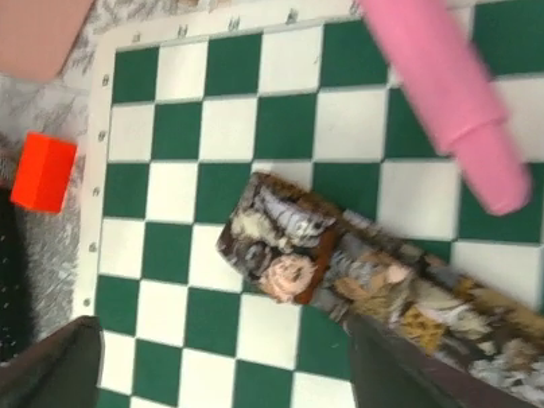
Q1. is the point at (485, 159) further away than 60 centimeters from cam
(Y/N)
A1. N

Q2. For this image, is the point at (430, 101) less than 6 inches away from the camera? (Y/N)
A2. N

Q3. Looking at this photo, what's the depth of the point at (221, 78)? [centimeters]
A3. I'd estimate 34.7 centimeters.

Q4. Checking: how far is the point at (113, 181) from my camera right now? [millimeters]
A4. Its depth is about 378 millimeters.

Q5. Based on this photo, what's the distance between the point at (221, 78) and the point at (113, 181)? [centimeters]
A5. It comes to 9.9 centimeters.

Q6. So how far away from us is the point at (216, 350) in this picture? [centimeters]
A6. Close to 32.7 centimeters.

